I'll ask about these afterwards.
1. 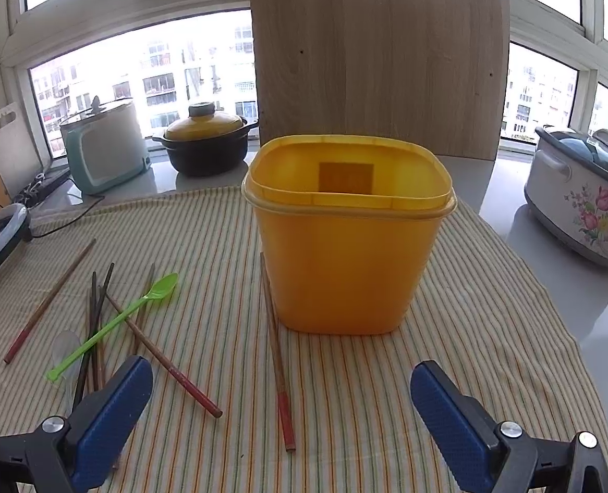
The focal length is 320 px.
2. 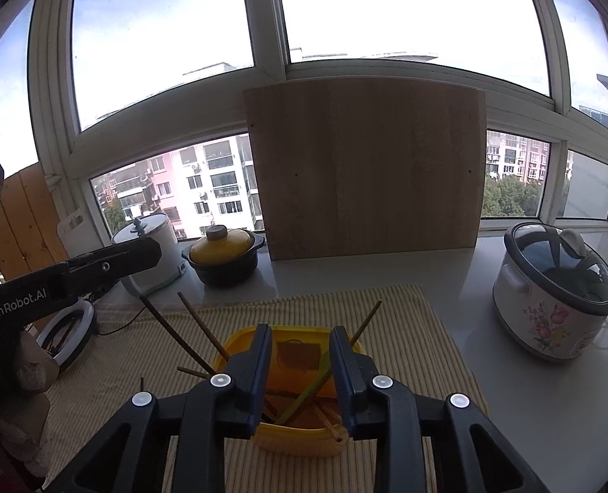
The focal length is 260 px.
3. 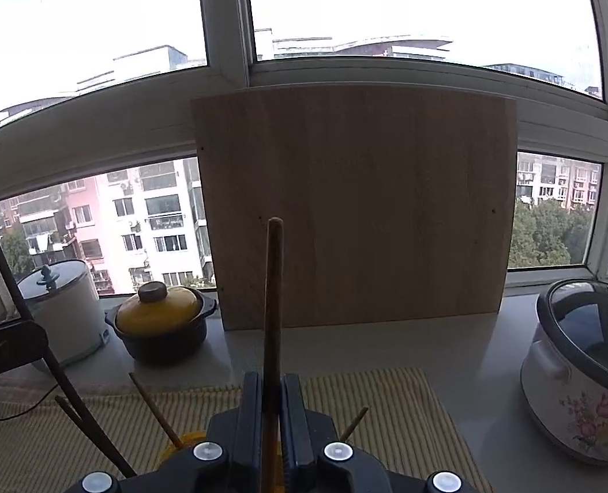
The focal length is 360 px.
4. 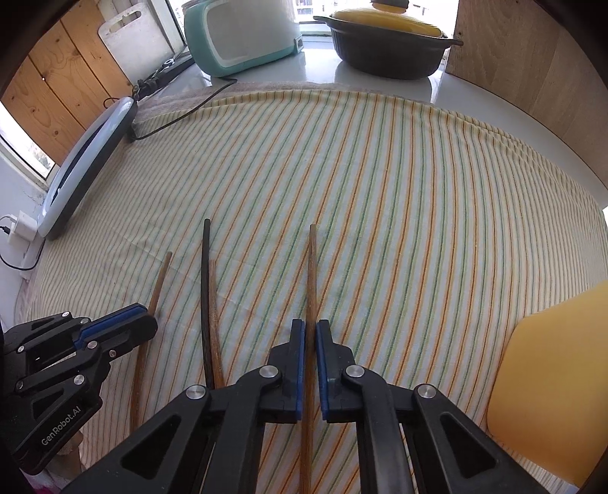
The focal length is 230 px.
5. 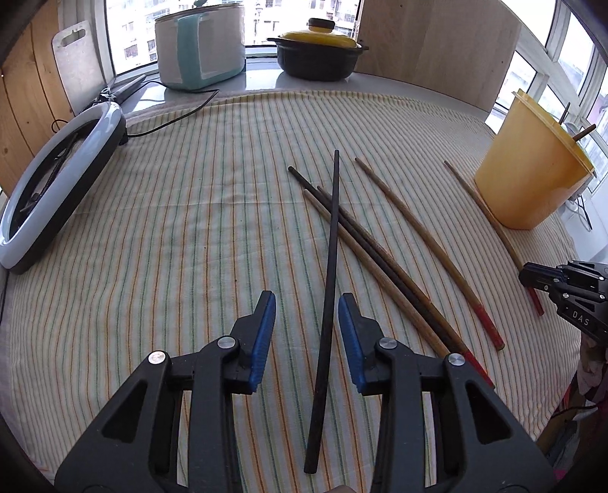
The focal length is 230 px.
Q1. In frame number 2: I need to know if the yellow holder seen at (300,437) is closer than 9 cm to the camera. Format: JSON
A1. {"result": false}

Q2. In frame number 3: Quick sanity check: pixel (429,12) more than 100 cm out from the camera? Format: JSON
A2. {"result": false}

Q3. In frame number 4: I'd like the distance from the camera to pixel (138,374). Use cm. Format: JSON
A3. {"result_cm": 12.7}

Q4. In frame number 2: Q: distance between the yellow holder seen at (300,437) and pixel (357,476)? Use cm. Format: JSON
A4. {"result_cm": 14.4}

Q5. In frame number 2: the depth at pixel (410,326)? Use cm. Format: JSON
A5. {"result_cm": 41.9}

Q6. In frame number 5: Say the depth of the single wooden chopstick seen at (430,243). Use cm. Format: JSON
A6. {"result_cm": 17.0}

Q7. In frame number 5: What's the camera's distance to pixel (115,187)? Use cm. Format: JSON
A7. {"result_cm": 16.5}

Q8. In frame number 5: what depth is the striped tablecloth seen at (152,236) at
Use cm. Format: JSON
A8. {"result_cm": 14.5}

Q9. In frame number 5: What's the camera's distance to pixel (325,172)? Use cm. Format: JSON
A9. {"result_cm": 20.0}

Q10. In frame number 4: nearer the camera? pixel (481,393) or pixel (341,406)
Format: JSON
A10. {"result": "pixel (341,406)"}

